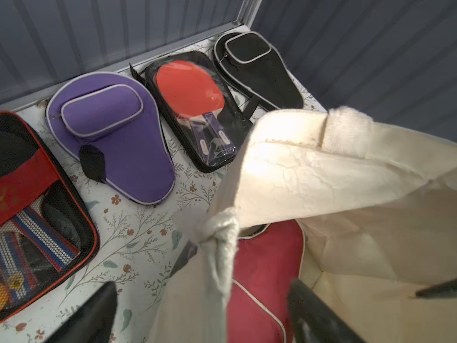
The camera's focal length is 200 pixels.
In the frame, the purple case at (113, 132) relative to the red-paddle pack is on the left.
To reach the black case at (255, 67), the purple case at (113, 132) would have to move horizontally in the image, toward the right.
The purple case at (113, 132) is the target; the vertical direction the black case at (255, 67) needs to travel in the image is down.
